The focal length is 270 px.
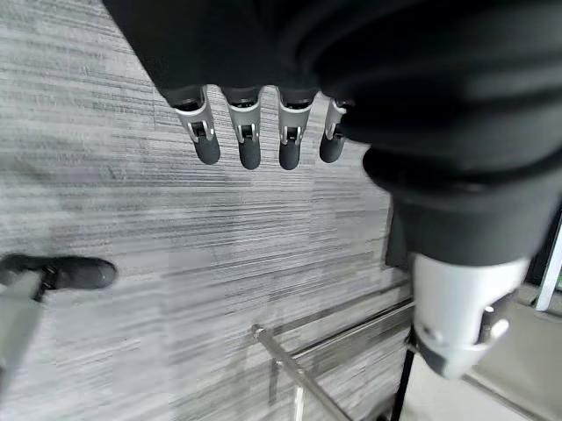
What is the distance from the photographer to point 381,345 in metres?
1.30

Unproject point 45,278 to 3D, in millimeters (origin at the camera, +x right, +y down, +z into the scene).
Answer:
(-411, 92, 470)

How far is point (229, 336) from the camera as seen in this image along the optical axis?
2.502ft

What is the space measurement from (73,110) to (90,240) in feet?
0.76

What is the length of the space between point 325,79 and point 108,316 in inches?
26.45

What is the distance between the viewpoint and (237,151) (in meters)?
0.66

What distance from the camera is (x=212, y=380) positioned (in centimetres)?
75.9

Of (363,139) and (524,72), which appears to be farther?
(363,139)

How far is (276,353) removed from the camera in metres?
0.70

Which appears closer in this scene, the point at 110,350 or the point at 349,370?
the point at 110,350

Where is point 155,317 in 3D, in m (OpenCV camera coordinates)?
(-0.297, 0.211, 0.630)

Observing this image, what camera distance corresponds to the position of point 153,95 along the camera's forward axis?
530mm

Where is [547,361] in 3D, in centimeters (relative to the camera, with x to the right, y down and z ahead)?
(98.9, 51.9, 102.1)

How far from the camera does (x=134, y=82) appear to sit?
0.51 m

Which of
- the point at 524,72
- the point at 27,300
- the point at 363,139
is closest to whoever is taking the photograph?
the point at 524,72

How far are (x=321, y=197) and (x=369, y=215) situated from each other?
0.869 ft

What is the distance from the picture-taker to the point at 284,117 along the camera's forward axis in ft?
0.45

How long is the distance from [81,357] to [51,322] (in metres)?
0.10

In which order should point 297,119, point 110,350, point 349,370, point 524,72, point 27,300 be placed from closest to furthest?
point 524,72
point 297,119
point 27,300
point 110,350
point 349,370

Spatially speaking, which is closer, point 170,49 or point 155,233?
point 170,49

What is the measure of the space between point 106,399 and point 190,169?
1.770 ft

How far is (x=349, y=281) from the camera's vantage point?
1.04 m

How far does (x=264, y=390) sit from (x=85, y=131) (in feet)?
2.83
